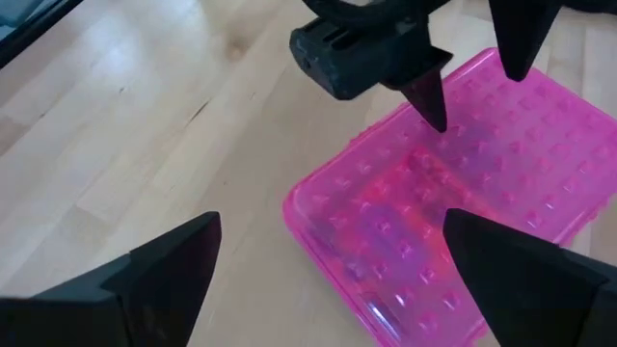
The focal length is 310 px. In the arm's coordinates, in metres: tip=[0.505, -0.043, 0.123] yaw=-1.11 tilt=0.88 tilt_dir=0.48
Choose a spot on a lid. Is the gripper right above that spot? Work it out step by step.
Lid: pixel (410, 217)
Going straight down, the gripper lands at: (326, 290)
Gap right in the picture: about 0.056 m
Gap up in the picture: about 0.040 m
Picture right, in the arm's axes = (cos(yaw), sin(yaw)) = (cos(-1.11), sin(-1.11)) = (0.445, -0.896)
Picture up, in the arm's axes = (-sin(yaw), cos(yaw)) = (0.896, 0.445)
Move = gap right * picture right + gap up * picture up = 0.056 * (0.445, -0.896) + 0.040 * (0.896, 0.445) = (0.061, -0.032) m
Target = tip + move = (0.505, -0.043) + (0.061, -0.032) = (0.566, -0.075) m
Length of the move = sqrt(0.061^2 + (-0.032)^2) = 0.069 m
Lined up (within 0.02 m)? 0.069 >= 0.02, so no
